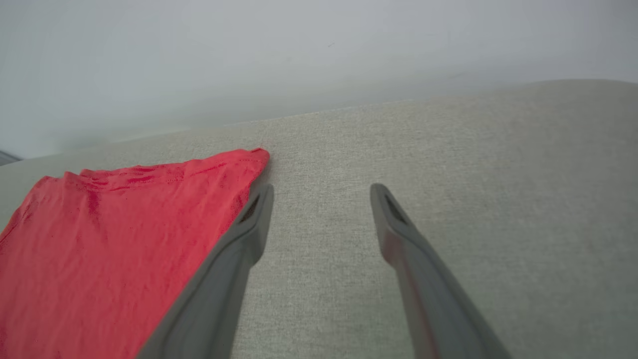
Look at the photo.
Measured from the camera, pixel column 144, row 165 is 0.278 m away.
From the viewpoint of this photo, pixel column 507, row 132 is 0.210 m away.
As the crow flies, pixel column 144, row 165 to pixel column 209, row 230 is 0.141 m.
